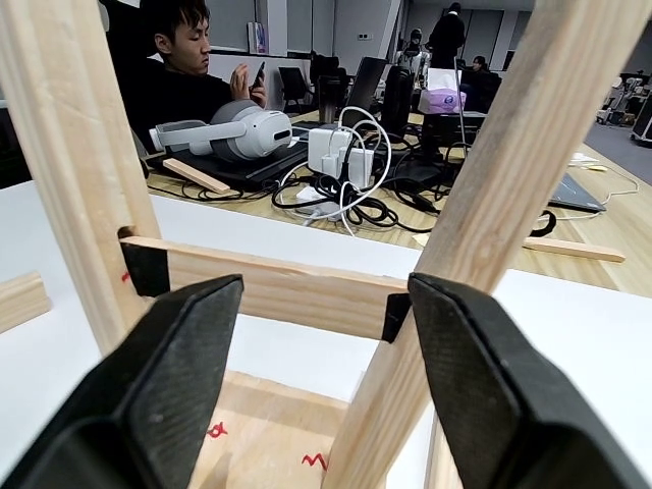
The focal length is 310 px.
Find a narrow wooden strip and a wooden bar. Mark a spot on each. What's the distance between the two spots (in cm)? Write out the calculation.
Narrow wooden strip: pixel (329, 300), depth ≈ 12.3 cm
Wooden bar: pixel (57, 76), depth ≈ 10.9 cm
Gap across the image ≈ 12.7 cm
Depth gap = 12.3 - 10.9 = 1.4 cm
Straight-line distance = √(gap across the image² + depth gap²) = √(12.7² + 1.4²) = 12.8 cm
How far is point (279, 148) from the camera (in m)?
0.67
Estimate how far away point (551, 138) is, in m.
0.08
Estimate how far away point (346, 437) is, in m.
0.15
